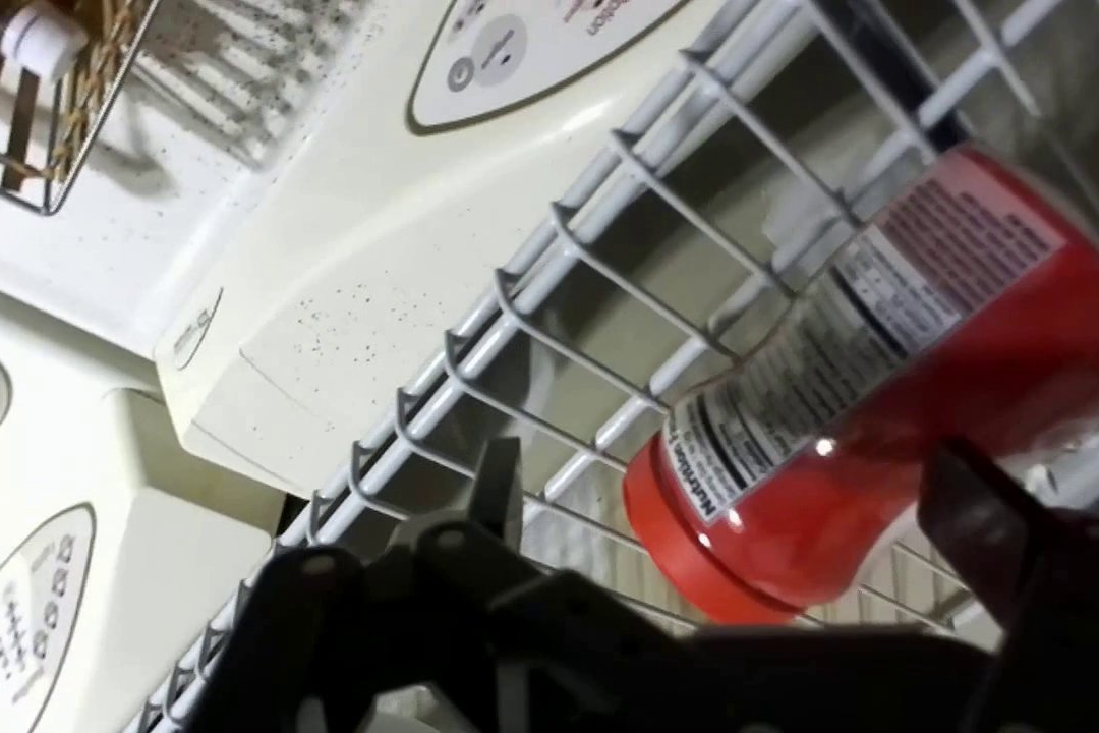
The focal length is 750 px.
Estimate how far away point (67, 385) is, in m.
0.510
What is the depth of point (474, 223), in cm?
39.7
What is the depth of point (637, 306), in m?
0.212
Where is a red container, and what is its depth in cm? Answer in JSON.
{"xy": [975, 332], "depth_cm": 15.4}
